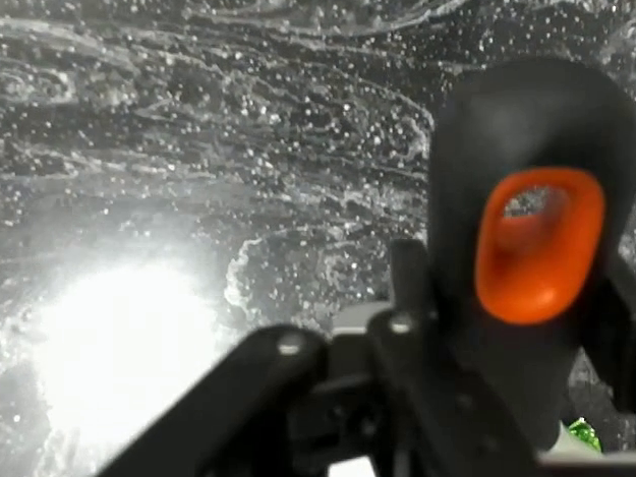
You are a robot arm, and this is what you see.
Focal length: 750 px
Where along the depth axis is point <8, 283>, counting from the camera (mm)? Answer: 314
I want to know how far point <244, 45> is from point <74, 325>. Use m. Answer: 0.135
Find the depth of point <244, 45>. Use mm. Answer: 296
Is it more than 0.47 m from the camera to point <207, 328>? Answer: No.
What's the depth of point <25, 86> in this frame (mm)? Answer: 300
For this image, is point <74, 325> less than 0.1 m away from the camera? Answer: No.
